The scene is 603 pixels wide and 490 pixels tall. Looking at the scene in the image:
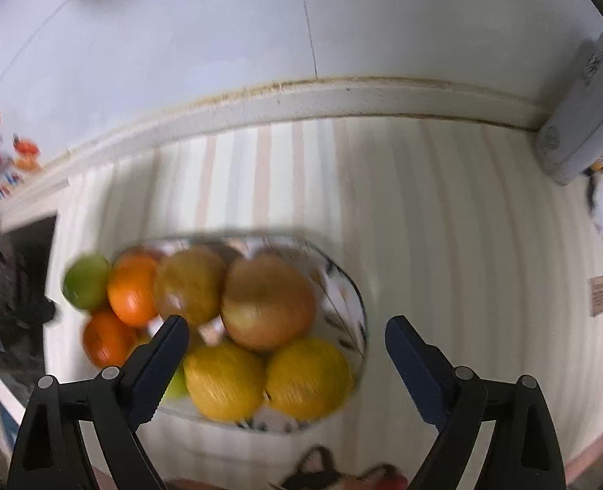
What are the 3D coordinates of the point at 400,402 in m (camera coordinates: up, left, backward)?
(-0.135, -0.087, -0.185)

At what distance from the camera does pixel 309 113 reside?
0.258 m

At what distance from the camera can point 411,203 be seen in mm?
227

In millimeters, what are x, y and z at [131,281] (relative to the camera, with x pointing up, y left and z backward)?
(-31, 141, -184)

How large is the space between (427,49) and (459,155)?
116 mm

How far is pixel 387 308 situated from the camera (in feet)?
0.682

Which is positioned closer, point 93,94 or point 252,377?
point 252,377

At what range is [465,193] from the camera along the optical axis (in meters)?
0.222

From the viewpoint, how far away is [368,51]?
187mm

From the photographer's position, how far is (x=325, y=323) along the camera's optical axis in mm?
201

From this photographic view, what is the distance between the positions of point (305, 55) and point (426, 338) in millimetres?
272

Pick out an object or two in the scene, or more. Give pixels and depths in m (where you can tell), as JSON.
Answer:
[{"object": "reddish apple", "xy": [269, 301], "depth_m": 0.156}, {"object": "cat-print cloth", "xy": [322, 488]}, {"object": "glass dish", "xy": [347, 293]}, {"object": "green fruit", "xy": [87, 281], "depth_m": 0.178}, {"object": "lemons", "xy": [259, 375], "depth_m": 0.159}, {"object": "white box", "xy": [584, 115]}]

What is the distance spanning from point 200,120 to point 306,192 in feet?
0.486

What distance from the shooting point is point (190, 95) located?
0.754 feet

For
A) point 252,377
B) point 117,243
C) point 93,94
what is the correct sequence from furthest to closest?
point 117,243
point 93,94
point 252,377

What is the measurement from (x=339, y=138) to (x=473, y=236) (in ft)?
0.544

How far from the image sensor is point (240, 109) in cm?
24.7

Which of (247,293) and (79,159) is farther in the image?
(79,159)
